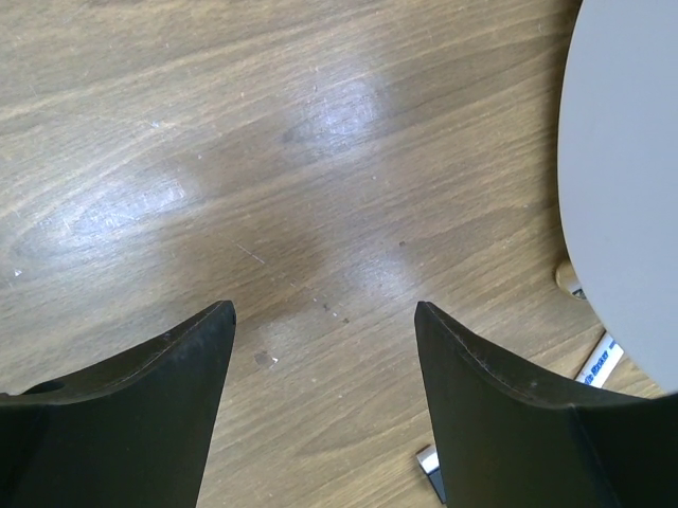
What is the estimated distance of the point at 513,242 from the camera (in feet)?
0.74

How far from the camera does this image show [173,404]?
97mm

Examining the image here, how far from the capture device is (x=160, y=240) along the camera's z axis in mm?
179

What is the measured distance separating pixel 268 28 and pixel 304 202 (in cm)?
7.6

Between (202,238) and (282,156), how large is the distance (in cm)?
5.1

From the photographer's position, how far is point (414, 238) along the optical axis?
0.21 meters

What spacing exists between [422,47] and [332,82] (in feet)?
0.15

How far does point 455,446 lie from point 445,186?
138mm

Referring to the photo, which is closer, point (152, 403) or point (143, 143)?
point (152, 403)

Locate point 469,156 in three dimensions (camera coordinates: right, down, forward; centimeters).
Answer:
(6.5, -5.2, 21.1)

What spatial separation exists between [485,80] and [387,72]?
5.2 centimetres

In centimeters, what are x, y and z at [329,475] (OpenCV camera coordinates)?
(-0.6, 11.7, 22.2)

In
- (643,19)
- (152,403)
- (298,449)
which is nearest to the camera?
(152,403)

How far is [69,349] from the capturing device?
0.18 m

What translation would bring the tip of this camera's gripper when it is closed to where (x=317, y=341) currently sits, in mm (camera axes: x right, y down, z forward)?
(-6, 22, 57)

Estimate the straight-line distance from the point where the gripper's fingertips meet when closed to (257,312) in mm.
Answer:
58

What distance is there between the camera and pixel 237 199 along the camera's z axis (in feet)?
0.61

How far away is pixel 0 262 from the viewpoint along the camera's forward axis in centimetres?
16.5

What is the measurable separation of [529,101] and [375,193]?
9.6cm

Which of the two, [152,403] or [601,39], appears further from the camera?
[601,39]

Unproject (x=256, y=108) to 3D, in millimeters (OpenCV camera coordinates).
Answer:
(-37, -66, 180)

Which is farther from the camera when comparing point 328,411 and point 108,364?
point 328,411

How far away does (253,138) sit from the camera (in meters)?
0.18

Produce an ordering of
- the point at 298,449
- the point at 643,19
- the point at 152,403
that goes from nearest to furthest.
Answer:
the point at 152,403, the point at 643,19, the point at 298,449

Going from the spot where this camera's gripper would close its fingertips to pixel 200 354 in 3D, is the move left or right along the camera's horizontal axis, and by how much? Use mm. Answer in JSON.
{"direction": "left", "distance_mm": 33}

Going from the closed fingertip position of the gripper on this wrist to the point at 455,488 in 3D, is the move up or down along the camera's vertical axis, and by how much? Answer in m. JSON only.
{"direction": "down", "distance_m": 0.039}

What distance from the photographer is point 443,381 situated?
11.4 centimetres
